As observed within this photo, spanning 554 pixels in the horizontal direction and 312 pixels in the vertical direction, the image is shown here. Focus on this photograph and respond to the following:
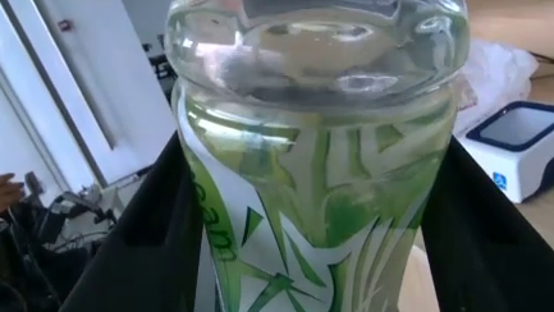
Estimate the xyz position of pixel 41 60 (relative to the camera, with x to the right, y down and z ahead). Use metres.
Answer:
(-1.782, -0.722, 3.139)

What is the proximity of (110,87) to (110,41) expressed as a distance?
0.359 meters

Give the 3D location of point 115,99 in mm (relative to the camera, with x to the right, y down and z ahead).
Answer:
(-1293, -458, 3349)

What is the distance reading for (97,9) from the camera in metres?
3.161

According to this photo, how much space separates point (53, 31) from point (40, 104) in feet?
1.853

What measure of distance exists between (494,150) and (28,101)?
3.493 metres

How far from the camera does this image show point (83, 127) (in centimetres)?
332.8

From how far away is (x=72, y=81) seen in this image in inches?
126.70

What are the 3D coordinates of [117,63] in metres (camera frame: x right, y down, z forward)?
(-1.264, -0.734, 3.286)

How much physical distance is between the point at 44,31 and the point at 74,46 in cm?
23.0

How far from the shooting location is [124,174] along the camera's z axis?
3532 mm

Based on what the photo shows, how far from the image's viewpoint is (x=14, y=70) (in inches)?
122.52

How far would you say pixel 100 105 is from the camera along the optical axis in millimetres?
3328

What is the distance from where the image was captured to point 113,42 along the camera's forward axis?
324.3 centimetres

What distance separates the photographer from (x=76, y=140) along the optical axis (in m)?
3.318

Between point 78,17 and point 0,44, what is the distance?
583 millimetres

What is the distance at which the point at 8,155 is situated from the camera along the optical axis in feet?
10.614
